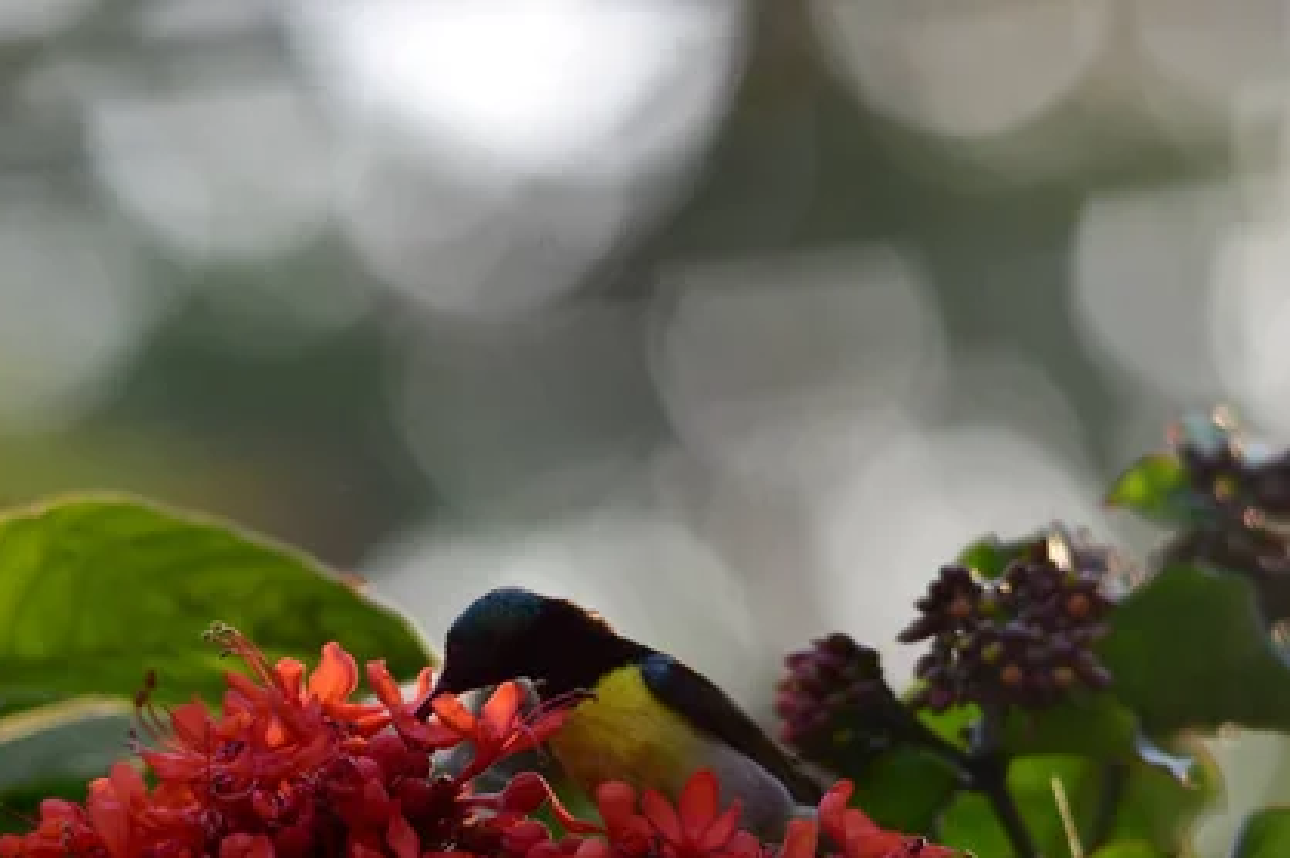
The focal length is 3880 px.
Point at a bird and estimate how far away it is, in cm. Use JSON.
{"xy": [621, 705], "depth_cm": 75.4}
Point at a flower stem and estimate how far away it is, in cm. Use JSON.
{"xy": [1019, 834], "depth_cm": 75.7}
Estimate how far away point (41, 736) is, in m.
0.794
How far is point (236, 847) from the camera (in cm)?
62.2
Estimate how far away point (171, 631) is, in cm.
82.1
